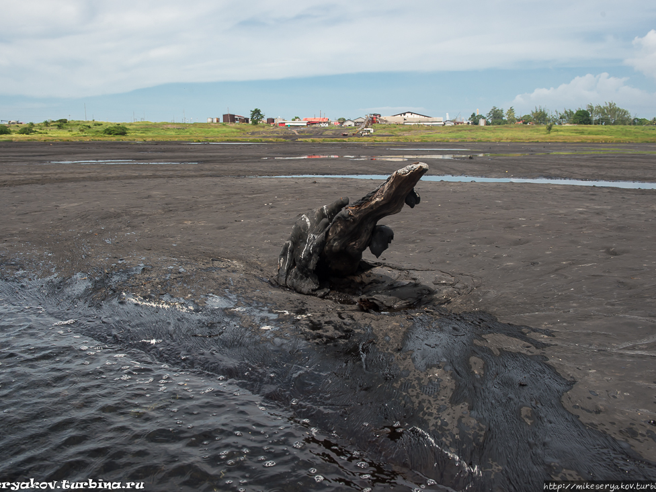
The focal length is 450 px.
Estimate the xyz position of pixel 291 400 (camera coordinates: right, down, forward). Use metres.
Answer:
(-0.36, 1.52, 4.42)

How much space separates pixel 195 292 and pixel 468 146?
49.6 m

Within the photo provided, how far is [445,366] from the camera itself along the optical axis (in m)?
4.75

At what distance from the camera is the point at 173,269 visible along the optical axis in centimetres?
781

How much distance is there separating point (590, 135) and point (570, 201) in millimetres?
67851

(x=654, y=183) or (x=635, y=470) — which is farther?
(x=654, y=183)

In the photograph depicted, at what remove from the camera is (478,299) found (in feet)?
21.4

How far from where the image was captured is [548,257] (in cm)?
817

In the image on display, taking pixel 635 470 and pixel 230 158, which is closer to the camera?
pixel 635 470

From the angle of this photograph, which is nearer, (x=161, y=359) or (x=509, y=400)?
(x=509, y=400)

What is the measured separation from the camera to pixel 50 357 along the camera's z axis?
505 centimetres

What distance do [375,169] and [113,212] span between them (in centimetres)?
1584

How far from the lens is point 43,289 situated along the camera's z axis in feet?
23.8

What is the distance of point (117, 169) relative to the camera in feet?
77.4

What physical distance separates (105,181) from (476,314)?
17.8m

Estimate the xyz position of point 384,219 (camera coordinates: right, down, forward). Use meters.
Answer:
(1.43, -0.67, 11.36)

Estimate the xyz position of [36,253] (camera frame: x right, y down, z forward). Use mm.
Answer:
(-5942, 143, 8999)

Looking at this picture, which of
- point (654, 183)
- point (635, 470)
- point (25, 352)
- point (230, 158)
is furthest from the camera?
point (230, 158)

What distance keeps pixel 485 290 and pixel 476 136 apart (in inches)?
2770

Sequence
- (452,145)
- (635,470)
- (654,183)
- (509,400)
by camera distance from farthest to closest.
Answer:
(452,145) > (654,183) > (509,400) > (635,470)

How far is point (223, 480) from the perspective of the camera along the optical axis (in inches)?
131

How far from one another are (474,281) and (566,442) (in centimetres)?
375

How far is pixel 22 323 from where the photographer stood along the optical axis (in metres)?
5.94
